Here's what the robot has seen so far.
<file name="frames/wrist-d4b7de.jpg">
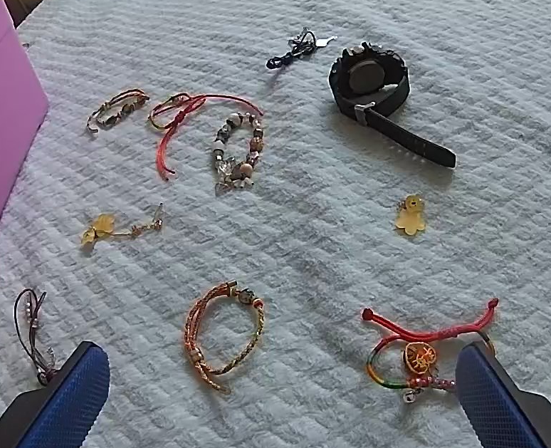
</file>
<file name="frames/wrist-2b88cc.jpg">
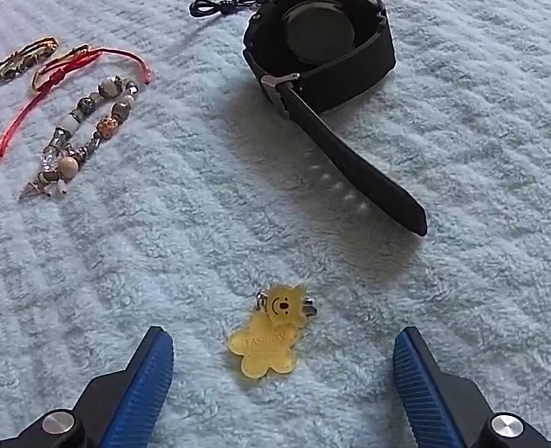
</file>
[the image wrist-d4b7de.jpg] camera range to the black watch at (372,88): 36.9 centimeters.
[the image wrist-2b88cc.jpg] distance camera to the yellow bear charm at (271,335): 12.6 centimeters.
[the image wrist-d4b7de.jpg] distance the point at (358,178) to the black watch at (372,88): 10.3 centimeters.
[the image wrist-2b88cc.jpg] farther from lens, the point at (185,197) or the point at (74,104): The point at (74,104).
